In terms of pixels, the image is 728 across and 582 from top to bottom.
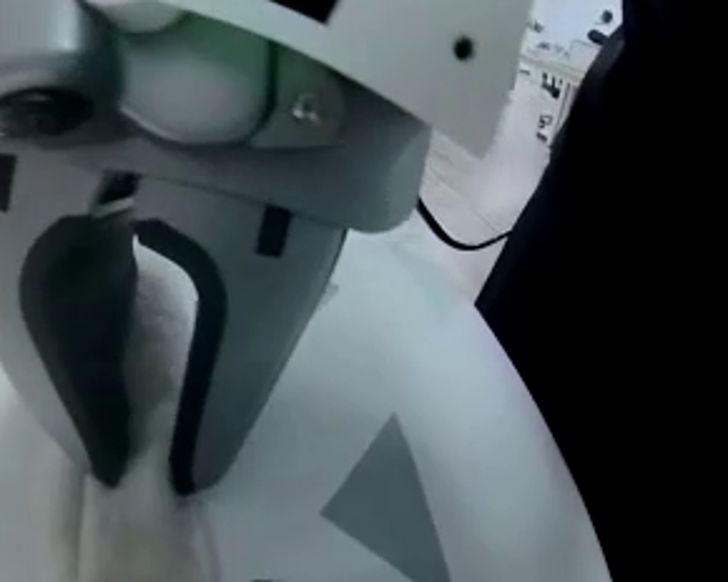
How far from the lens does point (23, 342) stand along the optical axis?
8.4 cm

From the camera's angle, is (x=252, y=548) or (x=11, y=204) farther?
(x=252, y=548)

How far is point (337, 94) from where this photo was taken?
91 mm

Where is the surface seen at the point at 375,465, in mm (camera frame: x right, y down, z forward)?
(8, 67, 146)

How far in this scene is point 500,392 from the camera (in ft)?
0.64

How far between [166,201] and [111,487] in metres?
0.10

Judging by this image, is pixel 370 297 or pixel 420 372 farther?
pixel 370 297

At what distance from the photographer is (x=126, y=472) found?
101 millimetres

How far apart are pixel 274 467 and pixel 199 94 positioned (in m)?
0.12

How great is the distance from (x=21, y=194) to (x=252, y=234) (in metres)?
0.07

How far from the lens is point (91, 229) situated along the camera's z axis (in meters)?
0.10

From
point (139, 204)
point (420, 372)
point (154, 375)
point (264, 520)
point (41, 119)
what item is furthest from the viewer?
point (420, 372)

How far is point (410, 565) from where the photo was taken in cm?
11.9

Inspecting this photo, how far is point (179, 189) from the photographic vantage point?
0.315 ft

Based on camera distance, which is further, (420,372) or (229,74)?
(420,372)

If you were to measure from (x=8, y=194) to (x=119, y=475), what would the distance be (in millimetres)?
101

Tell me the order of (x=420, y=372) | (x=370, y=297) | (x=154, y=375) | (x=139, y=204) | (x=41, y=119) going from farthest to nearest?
(x=370, y=297), (x=420, y=372), (x=154, y=375), (x=139, y=204), (x=41, y=119)

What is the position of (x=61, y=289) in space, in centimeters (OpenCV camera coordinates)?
(-9.1, -0.6, 9.5)

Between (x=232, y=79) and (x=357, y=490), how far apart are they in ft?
0.45

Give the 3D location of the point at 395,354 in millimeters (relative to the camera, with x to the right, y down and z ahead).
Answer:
(16, 31, 196)

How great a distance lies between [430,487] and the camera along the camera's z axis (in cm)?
14.5

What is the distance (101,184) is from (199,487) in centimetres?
10.2

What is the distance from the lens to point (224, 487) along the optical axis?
0.12m
